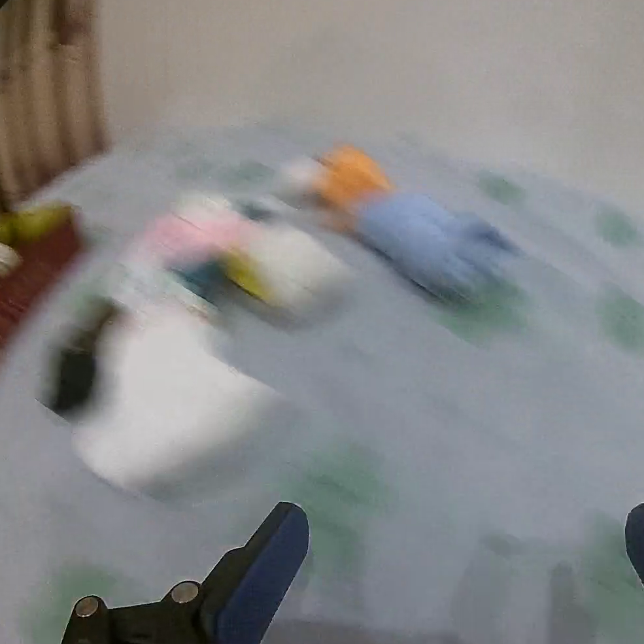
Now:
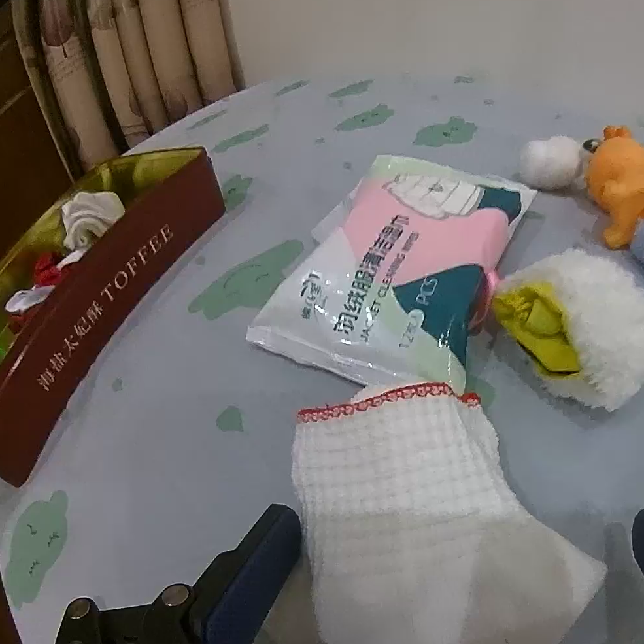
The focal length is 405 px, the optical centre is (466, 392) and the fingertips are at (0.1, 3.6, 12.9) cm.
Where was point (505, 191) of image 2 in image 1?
[250, 202]
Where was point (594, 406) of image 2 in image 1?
[291, 319]
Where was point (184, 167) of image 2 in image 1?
[60, 219]
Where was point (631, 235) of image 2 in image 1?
[349, 219]
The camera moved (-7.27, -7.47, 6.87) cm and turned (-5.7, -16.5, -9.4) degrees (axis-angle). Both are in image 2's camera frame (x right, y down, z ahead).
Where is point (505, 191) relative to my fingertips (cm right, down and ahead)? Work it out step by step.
Same point in image 1: (250, 202)
Lens distortion: too large to triangulate
Estimated depth ≈ 18.3 cm
Right of the camera ≈ 1.9 cm
Down from the camera ≈ -10.0 cm
Offset = (right, down, depth) − fingertips = (1.9, -10.0, 18.3) − (0.1, 3.6, 12.9) = (1.8, -13.6, 5.4) cm
Would closing now pinch that exact spot? no
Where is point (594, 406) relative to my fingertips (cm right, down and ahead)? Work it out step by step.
Same point in image 1: (291, 319)
Lens distortion: too large to triangulate
Estimated depth ≈ 13.5 cm
Right of the camera = (x − centre x) × depth / focal length = (594 − 466) × 13.5 / 405 = 4.3 cm
Down from the camera = (y − centre y) × depth / focal length = (406 − 392) × 13.5 / 405 = 0.5 cm
Offset = (right, down, depth) − fingertips = (4.3, 0.5, 13.5) − (0.1, 3.6, 12.9) = (4.2, -3.1, 0.6) cm
Would closing now pinch that exact spot? no
